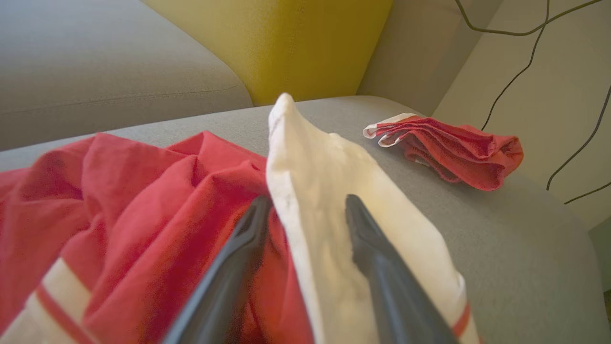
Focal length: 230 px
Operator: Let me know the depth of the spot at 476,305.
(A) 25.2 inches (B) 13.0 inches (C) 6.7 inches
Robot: C
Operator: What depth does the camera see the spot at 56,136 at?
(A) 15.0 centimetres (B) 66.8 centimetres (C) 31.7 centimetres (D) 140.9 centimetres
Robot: C
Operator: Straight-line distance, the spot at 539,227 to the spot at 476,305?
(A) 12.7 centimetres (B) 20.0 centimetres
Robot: B
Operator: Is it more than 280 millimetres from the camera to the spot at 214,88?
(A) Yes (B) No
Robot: A
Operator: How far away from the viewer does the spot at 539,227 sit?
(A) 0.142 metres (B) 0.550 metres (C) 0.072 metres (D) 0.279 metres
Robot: D
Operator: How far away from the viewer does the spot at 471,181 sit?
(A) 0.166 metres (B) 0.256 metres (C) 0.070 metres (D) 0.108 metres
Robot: B
